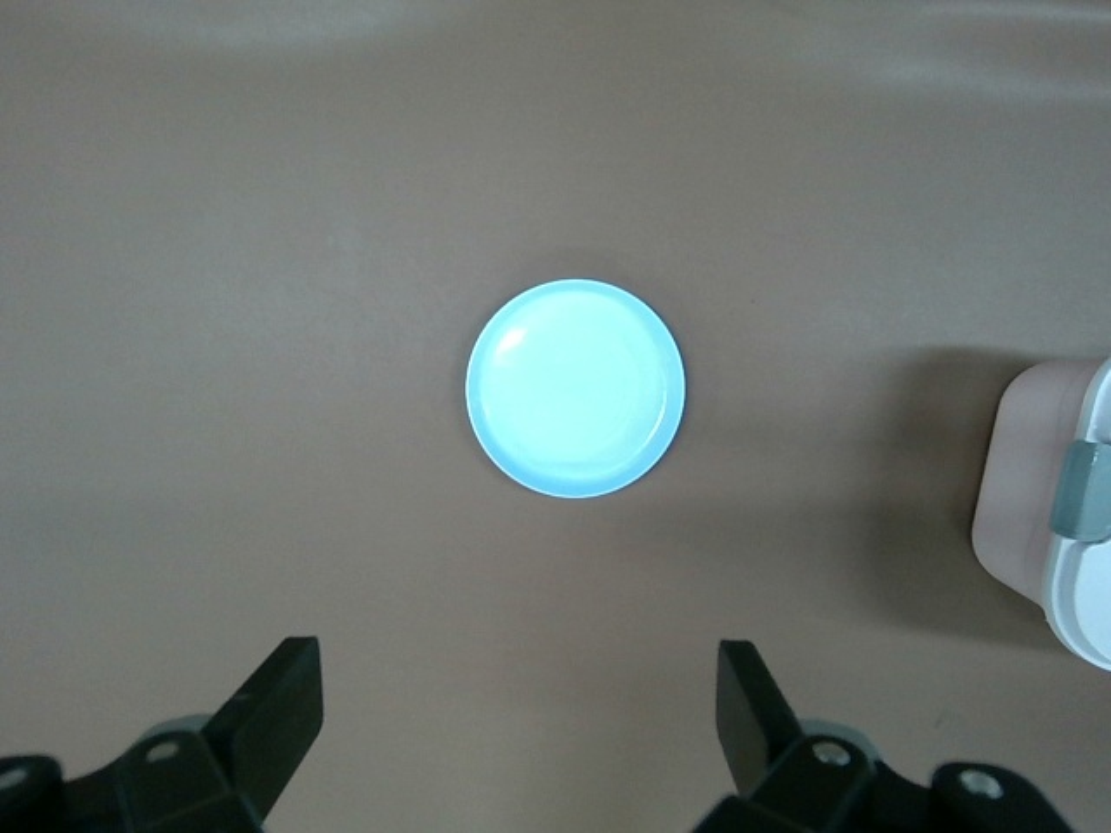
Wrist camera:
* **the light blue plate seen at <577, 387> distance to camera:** 58.5 cm
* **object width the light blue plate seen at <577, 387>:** 18.7 cm
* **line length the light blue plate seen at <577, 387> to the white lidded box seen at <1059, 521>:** 36.1 cm
